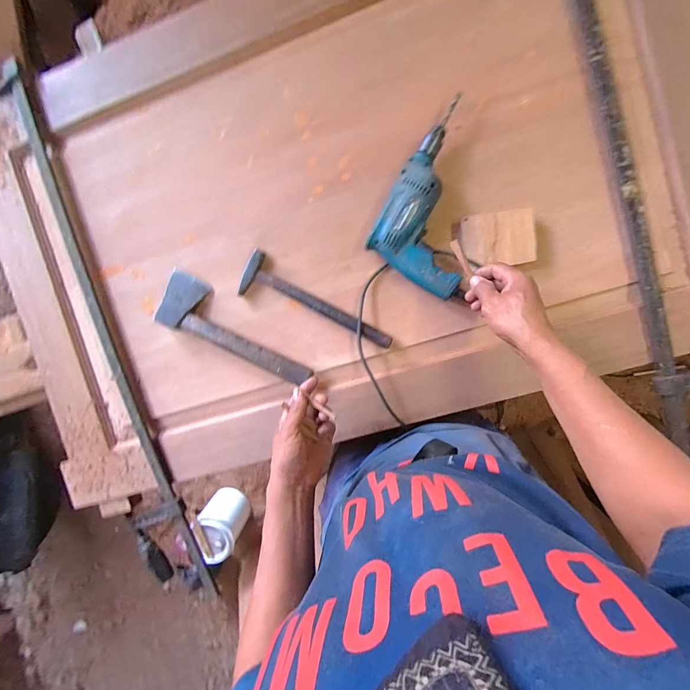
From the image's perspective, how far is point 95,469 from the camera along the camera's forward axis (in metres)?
0.719

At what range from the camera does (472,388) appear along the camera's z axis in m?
0.613

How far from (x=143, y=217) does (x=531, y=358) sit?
0.701m

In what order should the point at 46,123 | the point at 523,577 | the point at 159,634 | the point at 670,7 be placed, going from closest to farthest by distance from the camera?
the point at 523,577
the point at 670,7
the point at 46,123
the point at 159,634

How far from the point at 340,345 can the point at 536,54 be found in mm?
560

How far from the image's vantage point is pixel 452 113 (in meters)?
0.552

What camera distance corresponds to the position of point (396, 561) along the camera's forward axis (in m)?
0.287

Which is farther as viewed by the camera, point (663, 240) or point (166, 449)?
point (166, 449)

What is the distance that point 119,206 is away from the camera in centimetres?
66.3

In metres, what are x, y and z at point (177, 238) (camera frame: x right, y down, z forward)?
(-0.314, -0.201, 0.652)

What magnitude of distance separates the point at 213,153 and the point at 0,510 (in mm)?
1685

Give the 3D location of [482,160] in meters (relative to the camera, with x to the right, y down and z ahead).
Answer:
(0.228, -0.308, 0.575)

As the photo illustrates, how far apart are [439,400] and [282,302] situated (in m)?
0.339

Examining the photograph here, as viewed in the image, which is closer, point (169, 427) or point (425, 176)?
point (425, 176)

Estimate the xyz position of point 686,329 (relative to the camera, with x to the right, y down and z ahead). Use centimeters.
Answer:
(55.2, -2.6, 56.0)

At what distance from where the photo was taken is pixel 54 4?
0.792 metres

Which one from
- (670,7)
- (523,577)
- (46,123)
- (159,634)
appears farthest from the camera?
(159,634)

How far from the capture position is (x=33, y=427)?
1.401 metres

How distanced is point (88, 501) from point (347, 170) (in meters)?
0.833

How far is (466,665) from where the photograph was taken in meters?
0.173

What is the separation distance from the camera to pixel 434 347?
0.620 m

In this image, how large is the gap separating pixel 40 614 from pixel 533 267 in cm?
257.5
